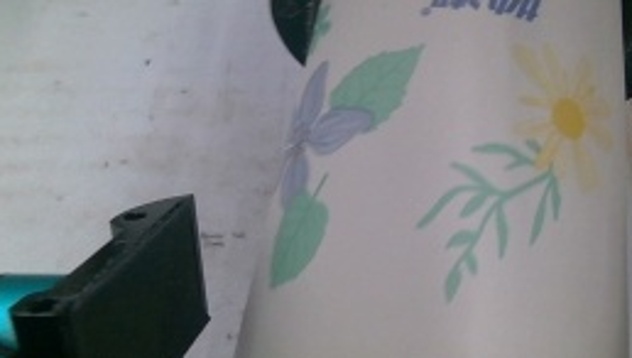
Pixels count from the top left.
the surface at [552, 72] to the surface at [598, 346] dist: 38 millimeters.
the surface at [393, 229] camera distance: 69 millimeters.
the surface at [79, 150] to the surface at [378, 192] straight line: 171 millimeters.
less depth (the surface at [79, 150] vs the surface at [378, 192]): The surface at [378, 192].
shallower of the surface at [33, 72] and the surface at [598, 346]: The surface at [598, 346].
